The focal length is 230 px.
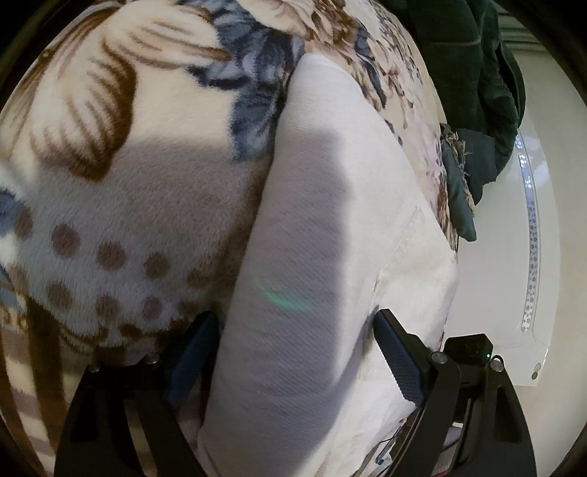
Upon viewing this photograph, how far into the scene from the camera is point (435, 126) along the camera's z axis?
0.36m

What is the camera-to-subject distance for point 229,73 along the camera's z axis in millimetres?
73

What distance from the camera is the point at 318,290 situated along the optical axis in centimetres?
7.6

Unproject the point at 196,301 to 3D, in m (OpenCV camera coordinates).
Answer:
(-0.039, 0.020, 0.079)

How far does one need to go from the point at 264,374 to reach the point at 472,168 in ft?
1.95

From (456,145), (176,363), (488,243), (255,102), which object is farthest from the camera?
(488,243)

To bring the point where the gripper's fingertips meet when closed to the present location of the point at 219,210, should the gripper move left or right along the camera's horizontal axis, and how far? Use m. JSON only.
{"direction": "left", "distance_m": 0.029}

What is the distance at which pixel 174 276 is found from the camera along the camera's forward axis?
7.2cm

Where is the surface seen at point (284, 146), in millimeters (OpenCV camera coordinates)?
(-5, -43, 85)

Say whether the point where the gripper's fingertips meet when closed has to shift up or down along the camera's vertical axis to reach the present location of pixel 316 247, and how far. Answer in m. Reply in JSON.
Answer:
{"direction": "up", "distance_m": 0.036}

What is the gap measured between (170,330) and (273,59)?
0.14 metres

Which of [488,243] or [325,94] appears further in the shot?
[488,243]

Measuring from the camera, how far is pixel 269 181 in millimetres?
88

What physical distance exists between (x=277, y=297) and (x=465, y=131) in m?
0.60

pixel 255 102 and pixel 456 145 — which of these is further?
pixel 456 145

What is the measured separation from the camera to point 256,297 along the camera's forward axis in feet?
0.25

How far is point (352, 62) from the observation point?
14.4 cm

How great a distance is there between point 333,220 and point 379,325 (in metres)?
0.07

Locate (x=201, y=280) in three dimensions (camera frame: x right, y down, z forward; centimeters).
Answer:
(-3.6, 1.2, 8.0)

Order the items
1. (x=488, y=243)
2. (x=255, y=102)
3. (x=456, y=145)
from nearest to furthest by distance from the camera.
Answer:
1. (x=255, y=102)
2. (x=456, y=145)
3. (x=488, y=243)

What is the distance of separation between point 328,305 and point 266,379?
1.39 inches

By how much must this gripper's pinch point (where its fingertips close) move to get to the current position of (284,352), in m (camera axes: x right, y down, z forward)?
(-0.004, 0.001, -0.059)

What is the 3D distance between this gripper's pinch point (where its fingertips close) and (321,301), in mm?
58

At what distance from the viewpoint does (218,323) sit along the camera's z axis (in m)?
0.09

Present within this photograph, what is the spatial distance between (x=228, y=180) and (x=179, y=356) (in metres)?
0.07

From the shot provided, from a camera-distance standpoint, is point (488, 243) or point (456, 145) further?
point (488, 243)

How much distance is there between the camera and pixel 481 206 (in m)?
0.59
